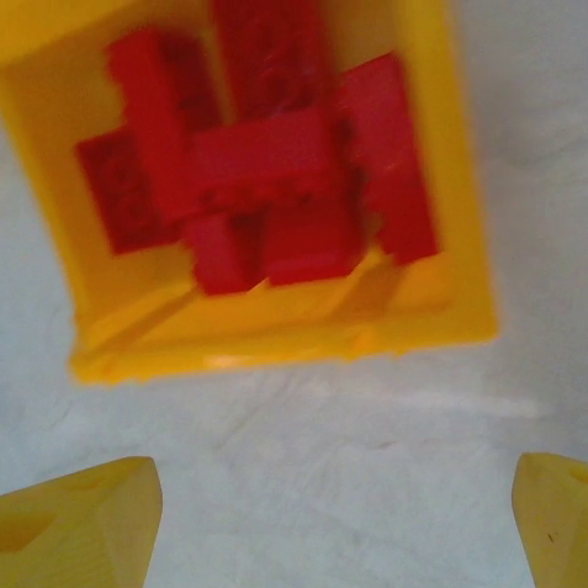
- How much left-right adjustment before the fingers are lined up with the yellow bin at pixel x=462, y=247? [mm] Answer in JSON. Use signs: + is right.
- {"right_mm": 30}
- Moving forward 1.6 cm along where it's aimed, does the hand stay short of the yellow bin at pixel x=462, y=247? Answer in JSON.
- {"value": true}
